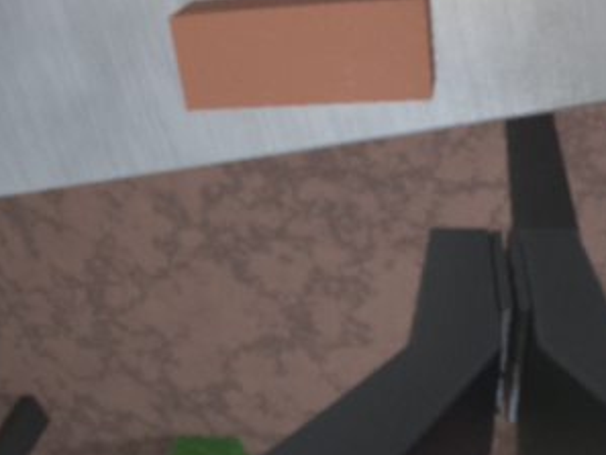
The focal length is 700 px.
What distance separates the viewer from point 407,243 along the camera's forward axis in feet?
4.425

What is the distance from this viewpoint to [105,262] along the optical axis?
156.5cm

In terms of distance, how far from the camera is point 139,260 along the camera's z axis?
5.034 ft

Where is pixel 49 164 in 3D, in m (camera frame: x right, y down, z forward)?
(-0.103, -0.023, 0.270)

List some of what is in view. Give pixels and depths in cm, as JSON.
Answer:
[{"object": "block", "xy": [307, 47], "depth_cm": 19.8}]

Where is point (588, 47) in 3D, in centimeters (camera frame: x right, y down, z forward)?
(8.7, -5.4, 19.6)

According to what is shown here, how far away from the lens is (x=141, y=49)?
23.3cm

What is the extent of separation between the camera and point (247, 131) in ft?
0.788

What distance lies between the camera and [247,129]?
0.240m

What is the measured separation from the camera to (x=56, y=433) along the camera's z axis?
202.0 centimetres

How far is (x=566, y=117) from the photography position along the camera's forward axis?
113.4 cm
